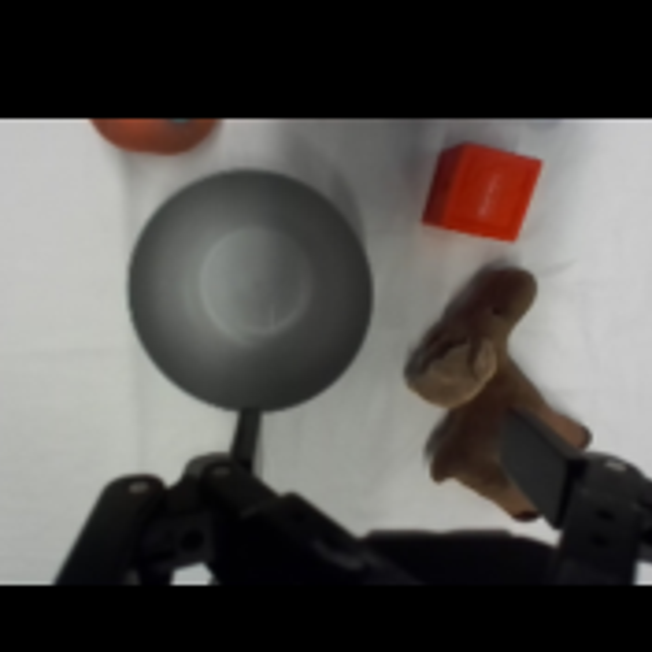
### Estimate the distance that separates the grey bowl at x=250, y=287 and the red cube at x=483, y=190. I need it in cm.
18.8 cm.

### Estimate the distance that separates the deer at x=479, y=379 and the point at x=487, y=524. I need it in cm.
20.0 cm.

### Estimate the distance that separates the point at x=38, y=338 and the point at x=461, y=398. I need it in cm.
35.9 cm.

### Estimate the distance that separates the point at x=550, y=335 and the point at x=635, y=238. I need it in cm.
9.9 cm.

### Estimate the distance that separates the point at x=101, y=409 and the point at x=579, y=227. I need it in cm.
44.1 cm.

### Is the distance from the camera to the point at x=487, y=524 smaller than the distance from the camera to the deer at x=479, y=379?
No.

